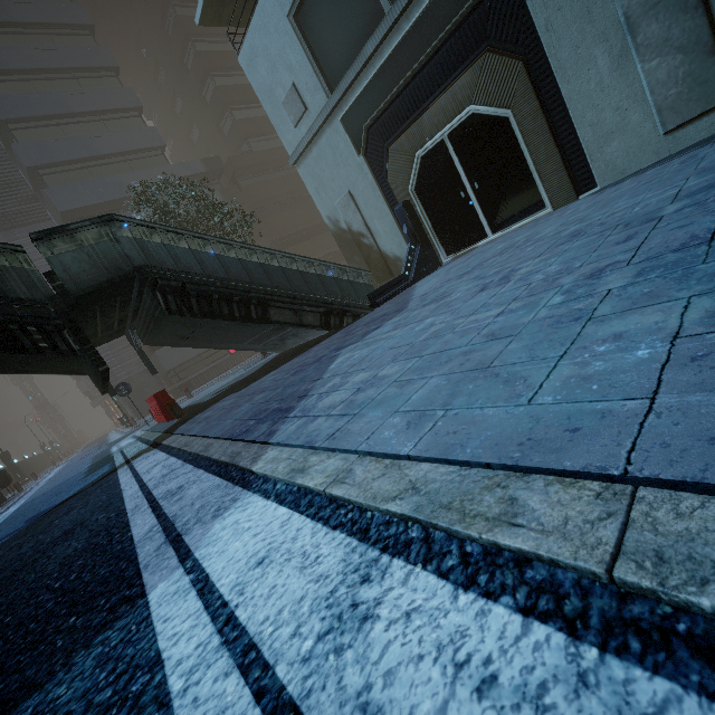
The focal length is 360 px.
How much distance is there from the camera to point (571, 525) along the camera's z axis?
36.1 inches

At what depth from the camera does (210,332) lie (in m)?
9.56

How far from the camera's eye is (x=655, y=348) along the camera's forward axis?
1380 millimetres

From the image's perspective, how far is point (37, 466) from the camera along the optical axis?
3919cm

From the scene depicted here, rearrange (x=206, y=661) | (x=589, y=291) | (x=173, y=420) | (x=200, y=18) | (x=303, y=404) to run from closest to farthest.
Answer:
1. (x=206, y=661)
2. (x=589, y=291)
3. (x=303, y=404)
4. (x=173, y=420)
5. (x=200, y=18)

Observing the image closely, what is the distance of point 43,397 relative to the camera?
209 ft

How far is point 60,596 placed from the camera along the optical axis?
2352 mm

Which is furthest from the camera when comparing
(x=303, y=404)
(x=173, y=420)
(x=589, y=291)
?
(x=173, y=420)

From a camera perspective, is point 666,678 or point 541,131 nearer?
point 666,678

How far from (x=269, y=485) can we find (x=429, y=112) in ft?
35.2

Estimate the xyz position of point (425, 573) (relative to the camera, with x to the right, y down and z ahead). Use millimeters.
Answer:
(203, 650, 1075)

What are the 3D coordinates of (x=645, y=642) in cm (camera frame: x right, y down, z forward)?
(54, 54, 67)

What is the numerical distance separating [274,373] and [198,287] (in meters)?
2.26

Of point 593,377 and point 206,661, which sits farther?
point 593,377

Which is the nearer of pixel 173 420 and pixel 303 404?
pixel 303 404

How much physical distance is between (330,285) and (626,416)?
8.60 metres

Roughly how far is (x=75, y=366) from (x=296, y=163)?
10453mm

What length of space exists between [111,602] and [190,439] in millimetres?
3799

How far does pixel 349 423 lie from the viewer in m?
2.37

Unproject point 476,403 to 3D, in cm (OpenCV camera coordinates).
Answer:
(57, 22, 171)

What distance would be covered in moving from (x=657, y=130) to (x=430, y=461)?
914cm

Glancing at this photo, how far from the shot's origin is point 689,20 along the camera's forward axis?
602 cm

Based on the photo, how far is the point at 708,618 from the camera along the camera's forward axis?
65cm
